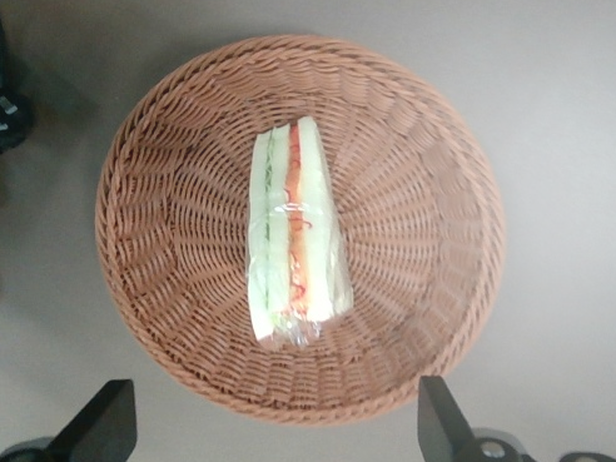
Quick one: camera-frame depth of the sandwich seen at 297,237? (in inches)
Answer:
11.7 inches
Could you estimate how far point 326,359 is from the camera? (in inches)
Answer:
16.3 inches
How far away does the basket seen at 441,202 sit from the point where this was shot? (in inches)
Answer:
14.2 inches
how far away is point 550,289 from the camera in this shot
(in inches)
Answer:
15.2 inches
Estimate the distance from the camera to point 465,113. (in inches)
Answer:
13.9 inches
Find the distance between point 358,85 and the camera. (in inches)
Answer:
12.7 inches
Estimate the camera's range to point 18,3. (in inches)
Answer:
14.8 inches
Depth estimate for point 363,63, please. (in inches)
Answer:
12.0 inches
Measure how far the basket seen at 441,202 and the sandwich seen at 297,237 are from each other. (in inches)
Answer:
5.0 inches
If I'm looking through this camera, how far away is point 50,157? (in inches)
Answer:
16.1 inches
